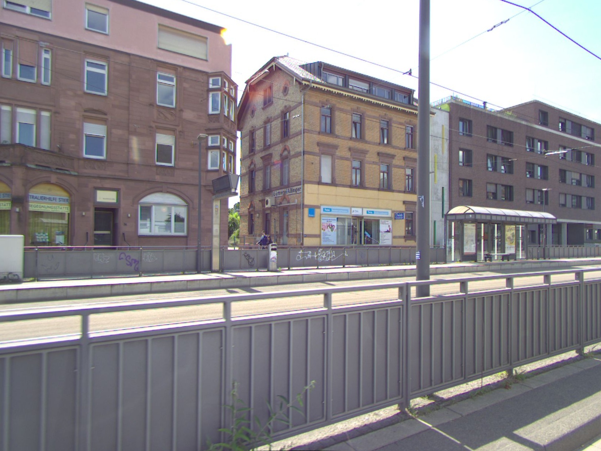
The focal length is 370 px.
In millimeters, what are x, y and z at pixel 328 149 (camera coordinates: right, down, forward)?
(2122, -5654, 28508)

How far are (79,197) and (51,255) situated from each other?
9.98m

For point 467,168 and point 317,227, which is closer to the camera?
point 317,227

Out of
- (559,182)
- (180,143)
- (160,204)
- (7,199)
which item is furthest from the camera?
(559,182)

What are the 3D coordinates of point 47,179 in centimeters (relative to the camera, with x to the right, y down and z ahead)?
(-1274, -224, 1849)

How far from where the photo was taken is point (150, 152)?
21.5 meters

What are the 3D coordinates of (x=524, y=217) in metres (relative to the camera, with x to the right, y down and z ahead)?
(12.97, -0.45, 21.60)

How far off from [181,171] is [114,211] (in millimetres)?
4456

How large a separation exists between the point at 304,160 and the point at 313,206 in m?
3.32

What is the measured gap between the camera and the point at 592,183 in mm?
52399

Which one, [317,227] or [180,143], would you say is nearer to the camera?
[180,143]

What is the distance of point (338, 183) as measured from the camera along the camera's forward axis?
28885 mm

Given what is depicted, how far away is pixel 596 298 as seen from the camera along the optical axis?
15.3ft

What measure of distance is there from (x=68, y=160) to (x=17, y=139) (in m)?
2.58

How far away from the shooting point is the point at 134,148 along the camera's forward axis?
69.1 feet

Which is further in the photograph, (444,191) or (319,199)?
(444,191)

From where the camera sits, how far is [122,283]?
9.77m

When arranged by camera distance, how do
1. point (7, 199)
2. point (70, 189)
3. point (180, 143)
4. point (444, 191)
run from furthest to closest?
point (444, 191), point (180, 143), point (70, 189), point (7, 199)

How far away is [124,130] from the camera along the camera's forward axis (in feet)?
68.4

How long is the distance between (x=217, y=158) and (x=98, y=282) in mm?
14606

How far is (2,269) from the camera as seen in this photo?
966 centimetres

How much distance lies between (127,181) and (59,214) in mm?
3741

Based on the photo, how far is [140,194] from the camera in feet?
70.4
